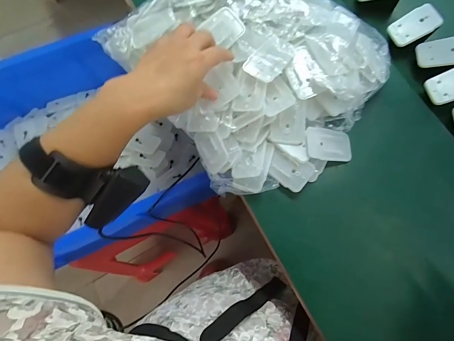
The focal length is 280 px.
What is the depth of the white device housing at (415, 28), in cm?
42.3
